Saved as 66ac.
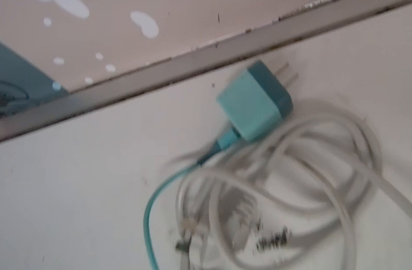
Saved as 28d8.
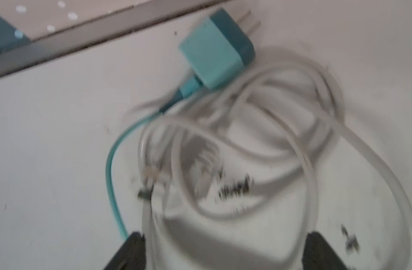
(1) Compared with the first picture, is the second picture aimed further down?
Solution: Yes
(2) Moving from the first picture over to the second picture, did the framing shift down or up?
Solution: Down
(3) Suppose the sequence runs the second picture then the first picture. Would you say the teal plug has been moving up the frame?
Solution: No
